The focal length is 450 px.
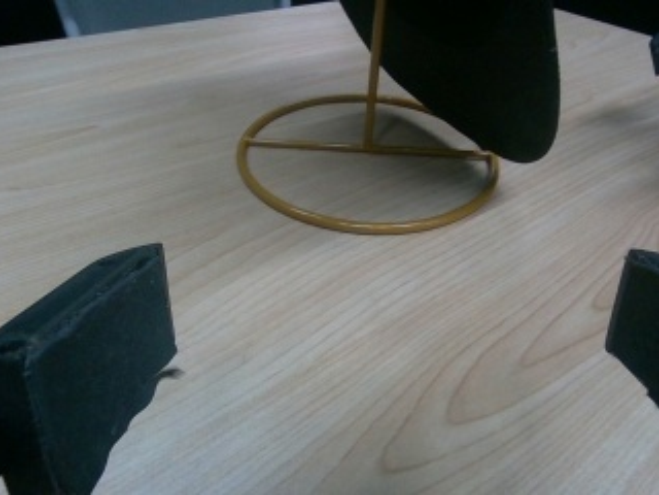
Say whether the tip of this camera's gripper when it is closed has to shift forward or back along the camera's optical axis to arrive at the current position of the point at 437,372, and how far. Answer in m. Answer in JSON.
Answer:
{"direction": "forward", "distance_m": 0.051}

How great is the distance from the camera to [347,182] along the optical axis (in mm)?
256

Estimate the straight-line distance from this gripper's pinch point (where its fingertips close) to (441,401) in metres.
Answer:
0.068

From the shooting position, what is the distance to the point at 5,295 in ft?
0.627

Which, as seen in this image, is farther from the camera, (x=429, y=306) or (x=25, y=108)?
(x=25, y=108)

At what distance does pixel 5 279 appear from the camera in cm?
19.8

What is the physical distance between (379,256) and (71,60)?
34.6 cm

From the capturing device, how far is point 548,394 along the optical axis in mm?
157

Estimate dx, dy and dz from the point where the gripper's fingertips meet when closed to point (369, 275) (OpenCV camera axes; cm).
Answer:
(0.4, 0.5, 8.8)

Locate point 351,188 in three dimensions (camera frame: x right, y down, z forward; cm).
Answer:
(1.2, -3.3, 25.1)

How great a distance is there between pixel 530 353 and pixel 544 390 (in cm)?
1.6

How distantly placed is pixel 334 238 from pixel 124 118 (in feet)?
0.618

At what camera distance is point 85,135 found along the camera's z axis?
0.963 feet

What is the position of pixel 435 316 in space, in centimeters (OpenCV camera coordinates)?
(4.4, 2.9, 18.4)

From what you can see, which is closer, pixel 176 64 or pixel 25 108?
pixel 25 108

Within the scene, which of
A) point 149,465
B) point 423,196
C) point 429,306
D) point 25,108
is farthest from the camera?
point 25,108

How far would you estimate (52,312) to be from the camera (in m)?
0.066

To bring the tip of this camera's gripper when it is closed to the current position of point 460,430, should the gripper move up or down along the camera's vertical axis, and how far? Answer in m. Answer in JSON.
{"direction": "down", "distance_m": 0.053}

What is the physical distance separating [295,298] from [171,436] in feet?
0.230

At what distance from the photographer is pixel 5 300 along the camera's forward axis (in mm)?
189

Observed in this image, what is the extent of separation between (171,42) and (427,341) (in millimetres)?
393

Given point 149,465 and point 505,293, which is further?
point 505,293

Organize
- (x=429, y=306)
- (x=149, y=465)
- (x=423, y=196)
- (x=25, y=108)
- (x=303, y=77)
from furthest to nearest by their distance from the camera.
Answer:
(x=303, y=77) > (x=25, y=108) > (x=423, y=196) > (x=429, y=306) > (x=149, y=465)

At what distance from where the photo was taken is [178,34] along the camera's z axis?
1.477 ft

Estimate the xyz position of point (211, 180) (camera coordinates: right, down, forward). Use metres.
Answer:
(-0.067, -0.038, 0.257)

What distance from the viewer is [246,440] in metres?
0.145
